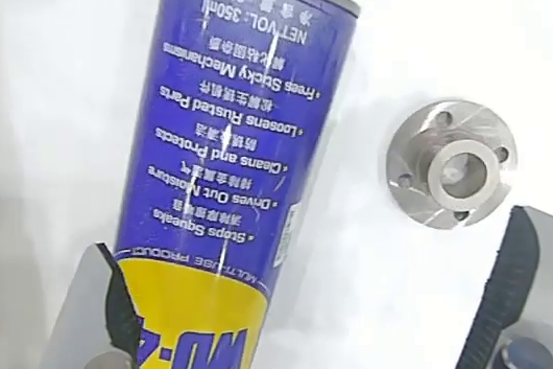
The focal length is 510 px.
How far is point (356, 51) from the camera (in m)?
0.216
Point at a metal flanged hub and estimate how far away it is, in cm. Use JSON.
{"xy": [454, 155], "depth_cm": 20.7}
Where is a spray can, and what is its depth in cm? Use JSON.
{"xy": [250, 44], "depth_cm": 15.1}
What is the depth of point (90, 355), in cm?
9.1
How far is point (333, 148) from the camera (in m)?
0.229
